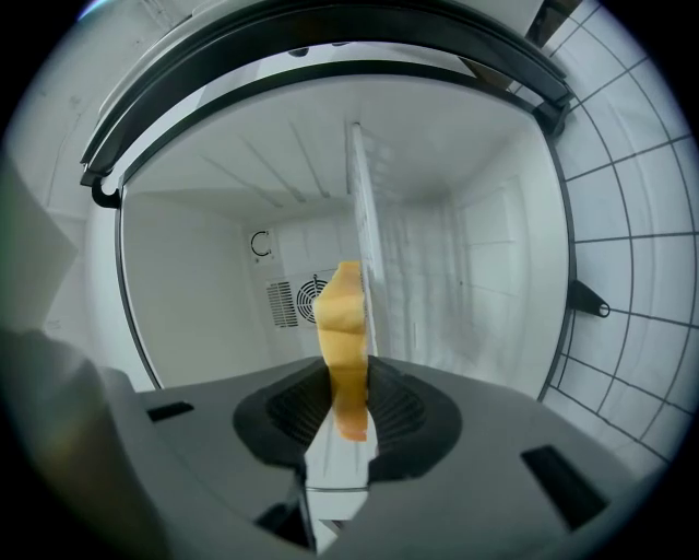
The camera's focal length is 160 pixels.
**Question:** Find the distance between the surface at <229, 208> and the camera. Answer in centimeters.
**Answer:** 19.5 centimeters

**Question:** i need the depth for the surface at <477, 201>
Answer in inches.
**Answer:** 6.9 inches

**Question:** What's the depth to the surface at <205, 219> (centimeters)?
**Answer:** 17.9 centimeters

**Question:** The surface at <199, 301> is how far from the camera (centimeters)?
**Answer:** 16.7 centimeters

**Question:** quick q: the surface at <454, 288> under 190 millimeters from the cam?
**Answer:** no

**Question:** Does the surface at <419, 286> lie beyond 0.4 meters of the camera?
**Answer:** no

